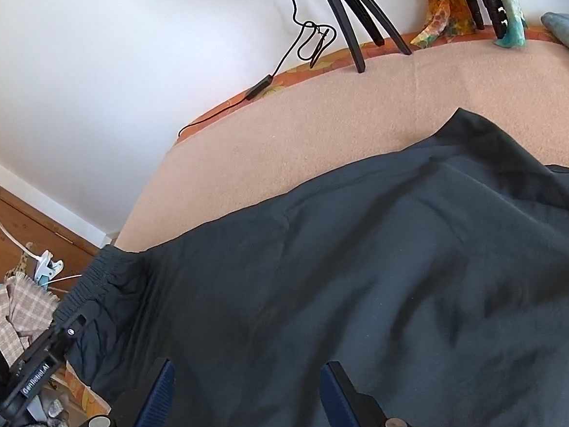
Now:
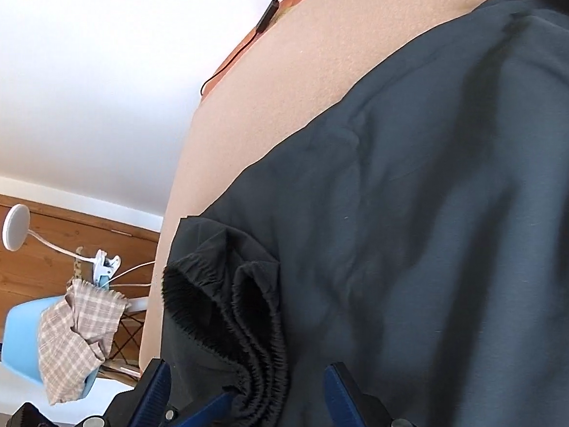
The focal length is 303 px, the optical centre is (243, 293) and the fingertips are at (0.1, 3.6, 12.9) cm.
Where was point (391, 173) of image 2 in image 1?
[302, 255]
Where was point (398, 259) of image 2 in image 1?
[290, 312]
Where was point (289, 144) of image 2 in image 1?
[240, 215]
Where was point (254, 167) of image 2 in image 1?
[208, 225]
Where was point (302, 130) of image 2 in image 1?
[253, 206]
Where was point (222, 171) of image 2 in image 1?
[179, 218]
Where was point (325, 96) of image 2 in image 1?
[277, 183]
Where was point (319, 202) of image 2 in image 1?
[250, 263]
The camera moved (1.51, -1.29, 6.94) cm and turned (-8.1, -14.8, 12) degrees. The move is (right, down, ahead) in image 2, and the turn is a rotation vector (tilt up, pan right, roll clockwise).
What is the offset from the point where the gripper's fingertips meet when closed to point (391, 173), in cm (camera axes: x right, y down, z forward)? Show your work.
In image 1: (302, 255)
Lens distortion: too large to triangulate
Depth by eye ≈ 12.7 cm
Right of the camera ≈ 7.2 cm
Down from the camera ≈ -5.9 cm
From the fingertips = (right, down, depth) - fingertips = (7.2, -5.9, 12.7) - (0.1, 3.6, 12.9) = (7.1, -9.5, -0.2) cm
Between the fingers? no
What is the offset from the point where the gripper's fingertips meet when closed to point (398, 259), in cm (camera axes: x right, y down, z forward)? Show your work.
In image 1: (290, 312)
Lens distortion: too large to triangulate
Depth by eye ≈ 11.9 cm
Right of the camera ≈ 6.8 cm
Down from the camera ≈ -1.5 cm
From the fingertips = (right, down, depth) - fingertips = (6.8, -1.5, 11.9) - (0.1, 3.6, 12.9) = (6.7, -5.1, -1.0) cm
Between the fingers? no
